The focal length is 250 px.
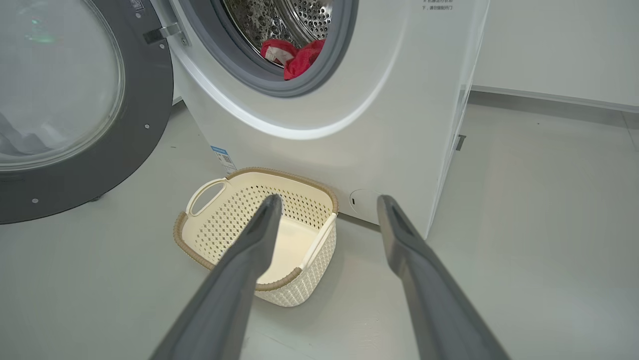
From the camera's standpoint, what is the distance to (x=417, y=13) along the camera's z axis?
0.256 meters

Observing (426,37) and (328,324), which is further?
(328,324)

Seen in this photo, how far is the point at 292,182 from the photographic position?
1.785 feet

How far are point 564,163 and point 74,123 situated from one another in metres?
1.088

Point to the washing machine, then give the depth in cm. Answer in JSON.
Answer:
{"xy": [379, 125], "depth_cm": 37.3}

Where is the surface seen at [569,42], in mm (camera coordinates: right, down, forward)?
(674, -413, 618)

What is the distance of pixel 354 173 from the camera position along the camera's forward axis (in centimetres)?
47.3

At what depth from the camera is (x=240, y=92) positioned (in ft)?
1.641

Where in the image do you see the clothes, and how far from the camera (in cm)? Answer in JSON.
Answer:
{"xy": [299, 58], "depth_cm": 45.9}

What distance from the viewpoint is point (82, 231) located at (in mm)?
727

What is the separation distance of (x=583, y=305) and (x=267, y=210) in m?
0.600

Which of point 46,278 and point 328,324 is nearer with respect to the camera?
point 328,324

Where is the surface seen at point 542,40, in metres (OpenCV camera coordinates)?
(0.620, -0.432, 0.648)

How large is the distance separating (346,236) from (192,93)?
476 mm

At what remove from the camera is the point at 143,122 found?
461mm

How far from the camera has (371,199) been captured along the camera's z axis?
50.1 centimetres

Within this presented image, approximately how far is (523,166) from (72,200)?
1.025 metres

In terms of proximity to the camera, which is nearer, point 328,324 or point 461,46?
point 461,46

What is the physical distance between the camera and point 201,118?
0.596 metres
